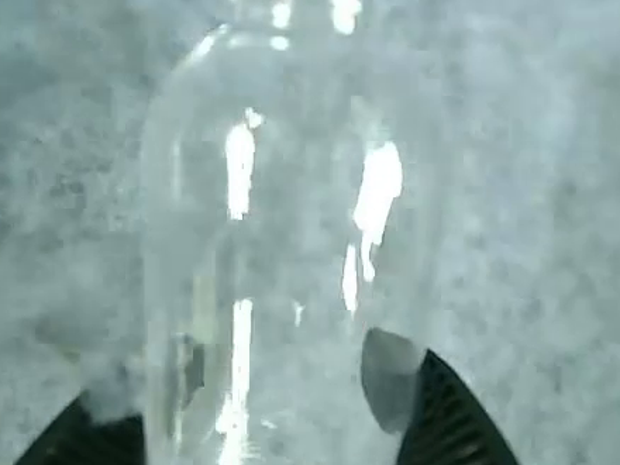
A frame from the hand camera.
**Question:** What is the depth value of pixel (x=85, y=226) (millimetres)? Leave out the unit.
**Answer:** 120

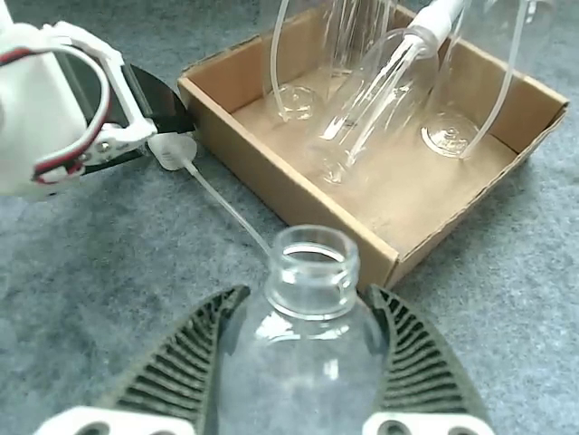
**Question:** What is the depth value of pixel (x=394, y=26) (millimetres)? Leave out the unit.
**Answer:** 265

